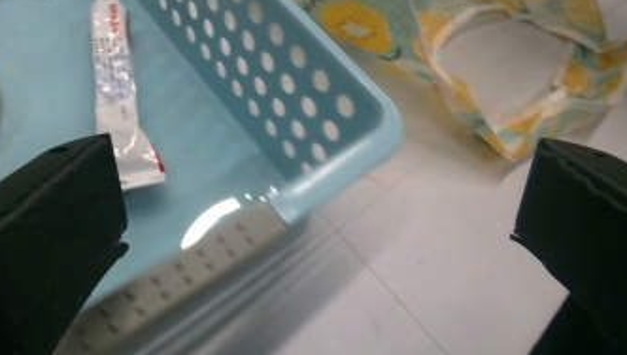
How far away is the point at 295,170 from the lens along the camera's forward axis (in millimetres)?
207

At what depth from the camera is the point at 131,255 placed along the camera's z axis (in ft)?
0.578

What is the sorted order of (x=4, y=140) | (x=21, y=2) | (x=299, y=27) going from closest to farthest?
(x=299, y=27)
(x=4, y=140)
(x=21, y=2)

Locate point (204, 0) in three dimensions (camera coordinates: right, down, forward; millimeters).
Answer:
(-54, -88, 203)

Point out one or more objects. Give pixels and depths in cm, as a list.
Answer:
- white tube (119, 85): 19.7 cm

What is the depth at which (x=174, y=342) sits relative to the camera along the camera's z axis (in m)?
0.165

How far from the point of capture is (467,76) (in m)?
0.309

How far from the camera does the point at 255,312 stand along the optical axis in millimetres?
181

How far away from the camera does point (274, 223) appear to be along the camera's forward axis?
0.113 meters

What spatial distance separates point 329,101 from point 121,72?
10.9cm

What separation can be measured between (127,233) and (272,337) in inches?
3.17

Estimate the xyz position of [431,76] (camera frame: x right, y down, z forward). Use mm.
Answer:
(75, -64, 266)

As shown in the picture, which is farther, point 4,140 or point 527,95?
point 527,95

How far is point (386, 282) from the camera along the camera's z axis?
0.207 m

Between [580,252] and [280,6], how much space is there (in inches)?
5.42

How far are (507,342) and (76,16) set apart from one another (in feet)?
0.982

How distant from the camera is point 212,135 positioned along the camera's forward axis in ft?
0.723

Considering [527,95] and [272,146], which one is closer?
[272,146]
